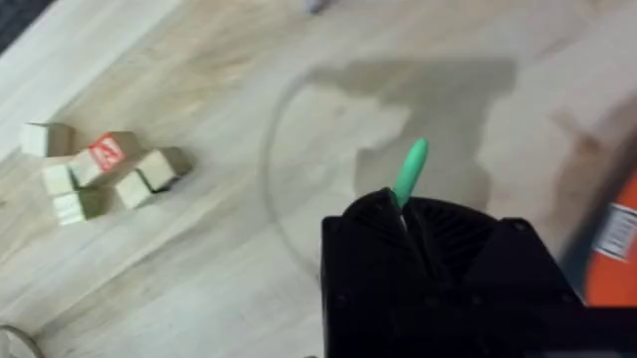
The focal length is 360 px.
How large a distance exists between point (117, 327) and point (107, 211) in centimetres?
13.3

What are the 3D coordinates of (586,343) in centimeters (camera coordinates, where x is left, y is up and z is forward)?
(-7.8, -4.6, 10.4)

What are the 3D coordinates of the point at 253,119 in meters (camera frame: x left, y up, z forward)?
(0.060, 0.060, 0.347)

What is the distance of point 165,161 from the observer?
1.108ft

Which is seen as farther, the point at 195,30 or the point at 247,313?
the point at 247,313

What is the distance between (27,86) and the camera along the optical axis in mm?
393

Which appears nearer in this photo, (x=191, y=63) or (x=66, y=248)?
(x=191, y=63)

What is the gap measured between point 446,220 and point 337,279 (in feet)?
0.202

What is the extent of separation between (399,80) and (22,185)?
16.71 inches

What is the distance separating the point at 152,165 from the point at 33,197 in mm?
181

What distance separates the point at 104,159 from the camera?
1.144 feet

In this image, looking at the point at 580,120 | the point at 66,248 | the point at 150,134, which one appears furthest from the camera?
the point at 66,248

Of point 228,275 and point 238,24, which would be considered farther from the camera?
point 228,275

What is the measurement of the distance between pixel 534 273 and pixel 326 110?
235 mm

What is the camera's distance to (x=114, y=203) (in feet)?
1.272

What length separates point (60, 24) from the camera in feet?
1.236

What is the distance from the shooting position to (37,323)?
0.428 metres

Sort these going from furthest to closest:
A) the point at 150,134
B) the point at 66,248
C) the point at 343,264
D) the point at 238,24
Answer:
1. the point at 66,248
2. the point at 150,134
3. the point at 238,24
4. the point at 343,264

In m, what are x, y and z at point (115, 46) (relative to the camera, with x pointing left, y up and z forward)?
(0.202, 0.138, 0.367)

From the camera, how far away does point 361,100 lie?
0.324m

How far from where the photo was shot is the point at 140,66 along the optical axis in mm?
364

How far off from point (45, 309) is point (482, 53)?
535 millimetres

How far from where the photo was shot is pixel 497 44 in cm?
29.7
